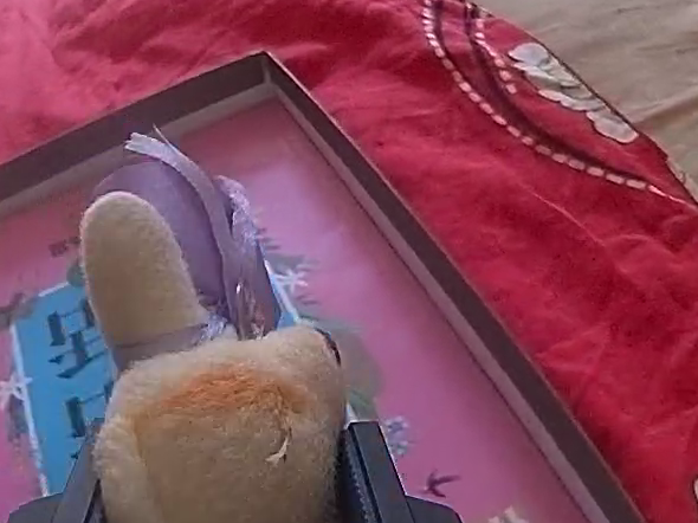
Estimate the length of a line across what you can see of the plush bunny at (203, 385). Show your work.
Actual size ≈ 3.6 cm
Edges: (113, 391), (342, 377)
Size in pixels = √((342 - 113)² + (391 - 377)²) = 229 px
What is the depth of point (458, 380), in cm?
24.1
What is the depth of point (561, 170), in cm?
28.4
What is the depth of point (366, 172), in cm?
28.7
